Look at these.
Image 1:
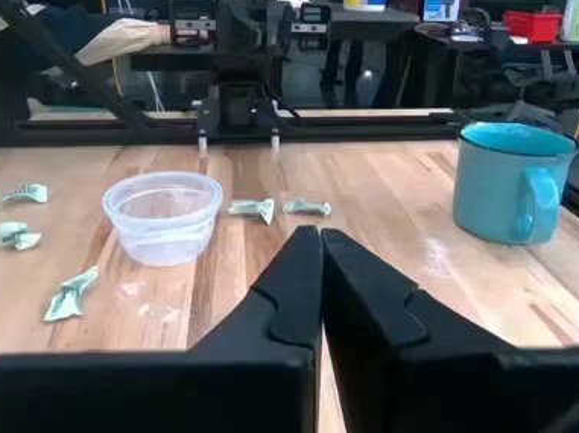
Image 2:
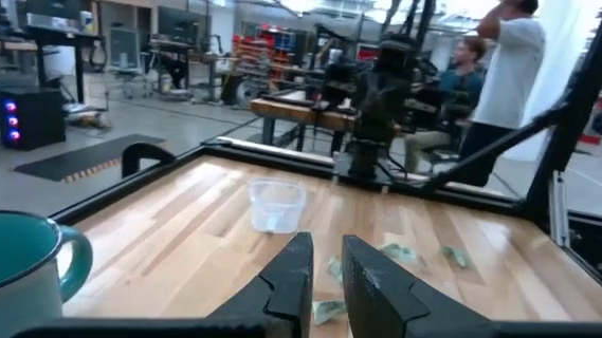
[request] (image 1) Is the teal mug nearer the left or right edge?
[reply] right
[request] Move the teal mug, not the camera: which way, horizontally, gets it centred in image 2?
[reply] right
